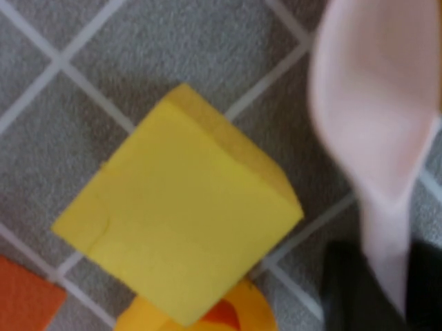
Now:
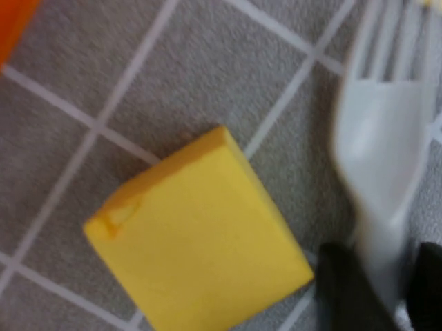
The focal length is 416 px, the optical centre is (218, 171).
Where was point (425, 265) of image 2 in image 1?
on the gripper
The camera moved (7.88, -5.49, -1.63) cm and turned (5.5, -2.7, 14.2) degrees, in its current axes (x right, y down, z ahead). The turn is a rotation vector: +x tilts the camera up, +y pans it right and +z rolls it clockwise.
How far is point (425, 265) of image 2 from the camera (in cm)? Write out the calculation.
Match in image 1: it moves with the camera, so can't triangulate
Depth by eye ≈ 10.4 cm
